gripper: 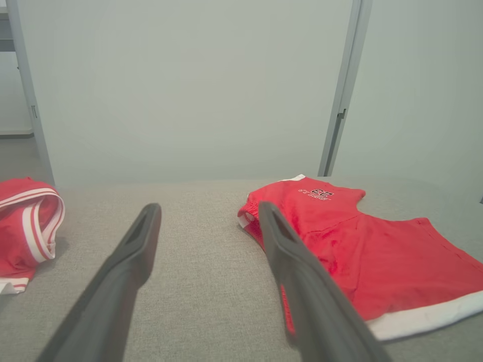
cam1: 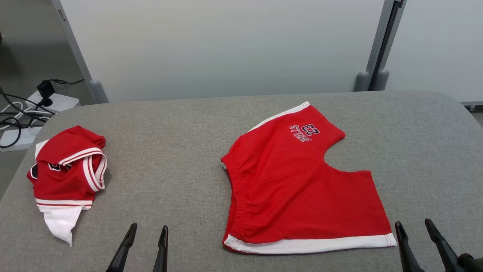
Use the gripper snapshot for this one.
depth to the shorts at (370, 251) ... 34.0 cm
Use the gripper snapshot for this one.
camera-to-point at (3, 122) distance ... 211.7 cm
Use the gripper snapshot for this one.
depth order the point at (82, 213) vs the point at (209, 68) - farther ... The point at (209, 68)
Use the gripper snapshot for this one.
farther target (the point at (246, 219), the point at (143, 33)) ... The point at (143, 33)
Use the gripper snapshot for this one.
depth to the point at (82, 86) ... 66.3 cm
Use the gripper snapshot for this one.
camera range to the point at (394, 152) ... 104.4 cm
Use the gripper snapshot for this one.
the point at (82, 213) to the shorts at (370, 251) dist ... 43.3 cm
